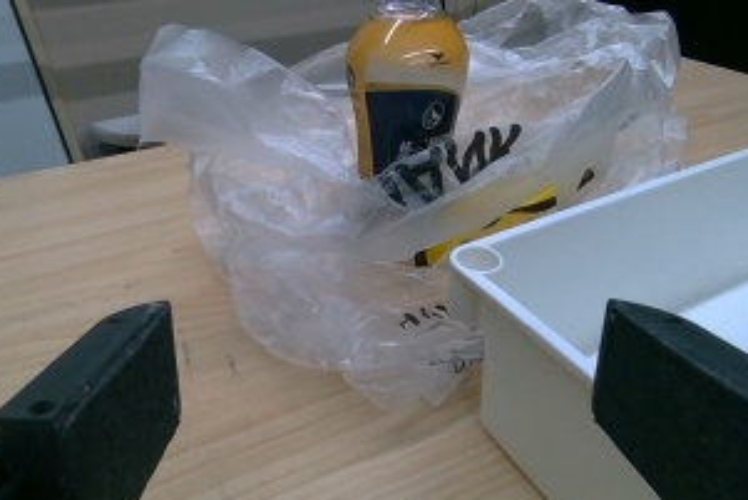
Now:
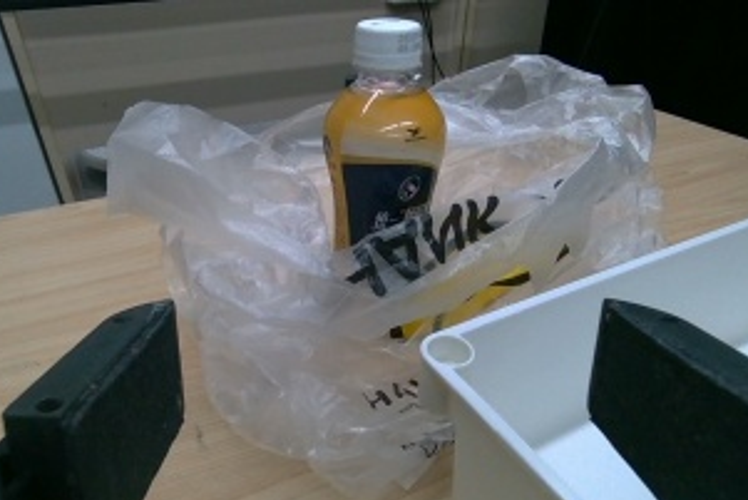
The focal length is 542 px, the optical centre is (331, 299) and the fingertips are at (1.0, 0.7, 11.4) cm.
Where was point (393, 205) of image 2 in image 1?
[417, 134]
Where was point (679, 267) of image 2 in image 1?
[703, 189]
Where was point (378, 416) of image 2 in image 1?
[408, 333]
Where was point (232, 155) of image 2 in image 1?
[259, 81]
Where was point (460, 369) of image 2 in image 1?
[491, 275]
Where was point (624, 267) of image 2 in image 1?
[649, 185]
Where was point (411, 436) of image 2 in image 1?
[439, 353]
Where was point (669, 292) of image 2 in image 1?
[694, 219]
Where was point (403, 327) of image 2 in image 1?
[428, 252]
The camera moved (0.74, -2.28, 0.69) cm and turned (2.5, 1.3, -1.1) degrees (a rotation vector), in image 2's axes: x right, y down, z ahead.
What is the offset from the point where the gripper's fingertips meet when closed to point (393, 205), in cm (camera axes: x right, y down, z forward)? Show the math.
In image 1: (417, 134)
Lens distortion: small
Corrected for the turn = (417, 134) rotated by (-2.5, -1.3, 1.1) degrees = (406, 162)
Disparity in y = 162 - 205 = -43 px
Pixels from centre = 162 - 299 = -137 px
Depth = (focal length * move down - pixels from centre * move ahead) / disparity = (542 * (-2.28) - (-137) * 0.69) / (-43) = (-1235.76 - (-94.53)) / (-43) = -1141.23 / (-43) = 26.5 cm
Right of the camera = (x - centre x) * depth / focal length = (393 - 331) * 26.5 / 542 = 3.0 cm
Down from the camera = (y - centre y) * depth / focal length = (205 - 299) * 26.5 / 542 = -4.6 cm
Offset = (right, down, depth) - fingertips = (3.0, -4.6, 26.5) - (1.0, 0.7, 11.4) = (2.0, -5.3, 15.1) cm
Between the fingers? no
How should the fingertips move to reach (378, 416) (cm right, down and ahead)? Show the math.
In image 1: (408, 333)
Lens distortion: small
Corrected for the turn = (408, 333) rotated by (-2.5, -1.3, 1.1) degrees = (395, 358)
Disparity in y = 358 - 416 = -58 px
Pixels from centre = 358 - 299 = 59 px
Depth = (focal length * move down - pixels from centre * move ahead) / disparity = (542 * (-2.28) - 59 * 0.69) / (-58) = (-1235.76 - 40.71) / (-58) = -1276.47 / (-58) = 22.0 cm
Right of the camera = (x - centre x) * depth / focal length = (378 - 331) * 22.0 / 542 = 1.9 cm
Down from the camera = (y - centre y) * depth / focal length = (416 - 299) * 22.0 / 542 = 4.7 cm
Offset = (right, down, depth) - fingertips = (1.9, 4.7, 22.0) - (1.0, 0.7, 11.4) = (0.9, 4.0, 10.6) cm
Between the fingers? no
